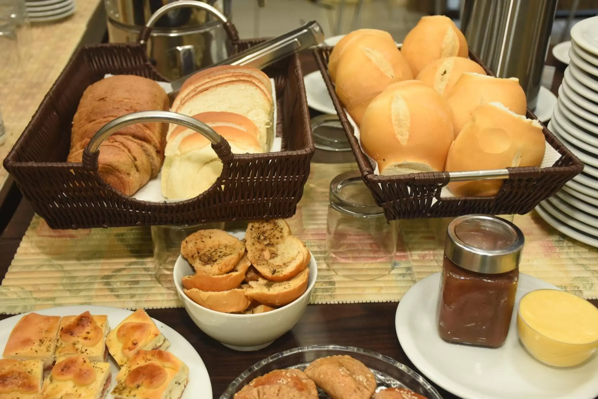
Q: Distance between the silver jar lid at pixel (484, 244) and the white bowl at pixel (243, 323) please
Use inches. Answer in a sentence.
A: The distance from the silver jar lid at pixel (484, 244) to the white bowl at pixel (243, 323) is 9.0 in.
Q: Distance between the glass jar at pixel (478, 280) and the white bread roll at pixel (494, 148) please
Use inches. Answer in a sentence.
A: The distance from the glass jar at pixel (478, 280) to the white bread roll at pixel (494, 148) is 5.5 in.
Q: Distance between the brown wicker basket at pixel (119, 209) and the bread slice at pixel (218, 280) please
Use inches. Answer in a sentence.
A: The distance from the brown wicker basket at pixel (119, 209) to the bread slice at pixel (218, 280) is 5.1 in.
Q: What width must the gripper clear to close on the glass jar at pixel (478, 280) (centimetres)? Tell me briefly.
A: The glass jar at pixel (478, 280) is roughly 6.8 cm across.
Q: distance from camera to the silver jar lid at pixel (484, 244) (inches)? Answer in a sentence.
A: From the lens, the silver jar lid at pixel (484, 244) is about 29.3 in away.
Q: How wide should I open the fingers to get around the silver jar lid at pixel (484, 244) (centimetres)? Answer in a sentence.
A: The breadth of the silver jar lid at pixel (484, 244) is about 6.9 cm.
